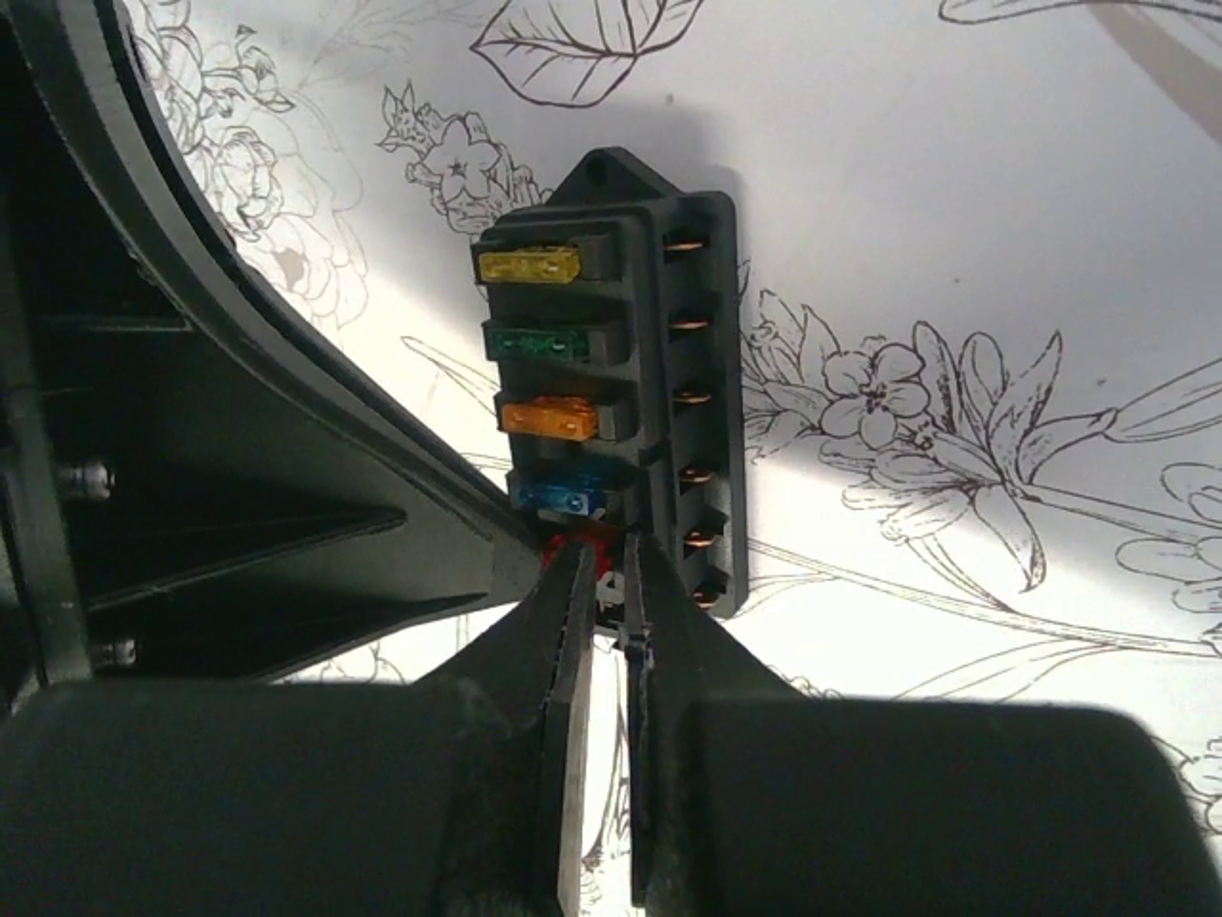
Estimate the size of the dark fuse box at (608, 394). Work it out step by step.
Physical span ≈ 7.6 cm
Edge pixels: (600, 149), (614, 531)
Span in the image = √((614 − 600)² + (531 − 149)²) = 382 px
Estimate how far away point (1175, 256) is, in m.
0.117
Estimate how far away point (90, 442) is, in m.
0.101
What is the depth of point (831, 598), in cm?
17.0
